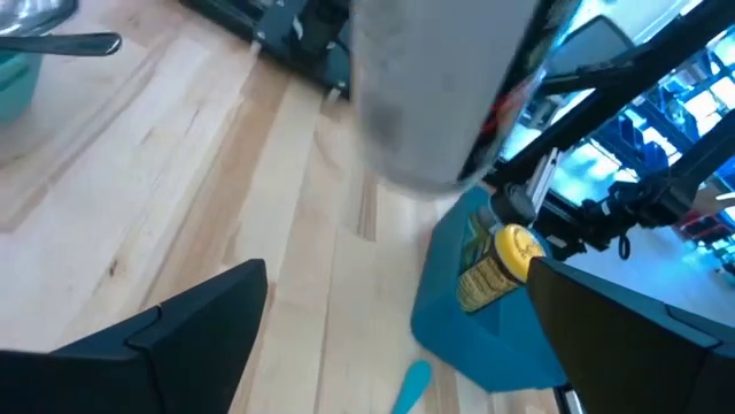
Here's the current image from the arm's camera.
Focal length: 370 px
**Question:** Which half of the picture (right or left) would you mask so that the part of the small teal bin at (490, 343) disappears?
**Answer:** Right

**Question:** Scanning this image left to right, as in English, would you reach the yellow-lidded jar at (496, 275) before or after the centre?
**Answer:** After

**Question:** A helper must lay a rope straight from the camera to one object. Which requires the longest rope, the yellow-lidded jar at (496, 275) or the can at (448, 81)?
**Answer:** The yellow-lidded jar

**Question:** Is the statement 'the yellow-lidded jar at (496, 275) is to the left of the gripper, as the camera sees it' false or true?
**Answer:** False

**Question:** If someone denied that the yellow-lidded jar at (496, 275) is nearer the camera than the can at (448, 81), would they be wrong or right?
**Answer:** Right

